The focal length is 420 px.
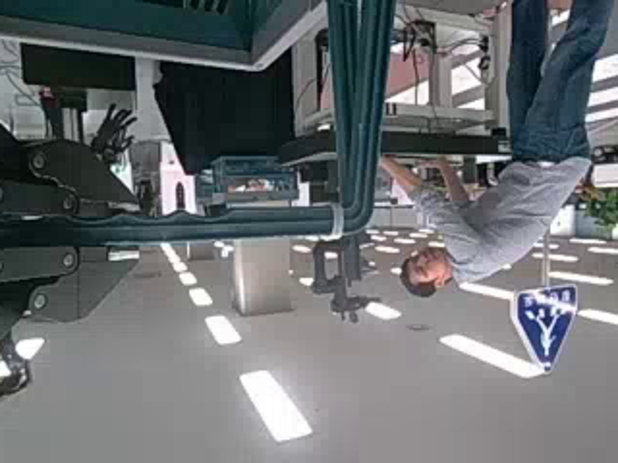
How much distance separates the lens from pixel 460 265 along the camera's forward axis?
66.77 inches

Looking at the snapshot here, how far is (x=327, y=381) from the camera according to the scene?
388.3cm

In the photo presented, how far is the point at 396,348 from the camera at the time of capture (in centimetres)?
451.9

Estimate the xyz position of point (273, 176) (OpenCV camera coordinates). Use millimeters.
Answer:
(-200, -307, 2342)

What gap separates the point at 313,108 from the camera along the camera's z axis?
7.106ft

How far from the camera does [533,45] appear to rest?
186.2cm

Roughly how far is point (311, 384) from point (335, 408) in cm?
44.1

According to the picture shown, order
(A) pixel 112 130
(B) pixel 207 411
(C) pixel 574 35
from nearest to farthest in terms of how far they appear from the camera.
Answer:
1. (C) pixel 574 35
2. (A) pixel 112 130
3. (B) pixel 207 411

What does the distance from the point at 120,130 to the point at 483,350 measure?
3.92m

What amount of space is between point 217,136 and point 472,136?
1352 millimetres

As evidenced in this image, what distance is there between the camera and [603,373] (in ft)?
12.00

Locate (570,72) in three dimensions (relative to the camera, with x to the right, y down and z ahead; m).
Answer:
(1.011, -0.618, 1.617)

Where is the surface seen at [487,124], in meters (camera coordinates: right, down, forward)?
(0.922, -0.555, 2.167)

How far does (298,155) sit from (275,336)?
3455mm

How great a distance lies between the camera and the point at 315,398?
3.58m

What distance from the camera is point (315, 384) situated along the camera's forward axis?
3811mm

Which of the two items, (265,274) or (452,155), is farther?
(265,274)

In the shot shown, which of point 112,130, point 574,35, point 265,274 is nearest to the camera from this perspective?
point 574,35

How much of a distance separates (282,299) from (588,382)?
3.80 m

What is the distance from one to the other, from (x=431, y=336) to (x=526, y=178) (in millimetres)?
3454

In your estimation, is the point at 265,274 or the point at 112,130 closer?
the point at 112,130

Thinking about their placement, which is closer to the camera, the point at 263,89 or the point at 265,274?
the point at 263,89

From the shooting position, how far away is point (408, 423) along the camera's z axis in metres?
3.13
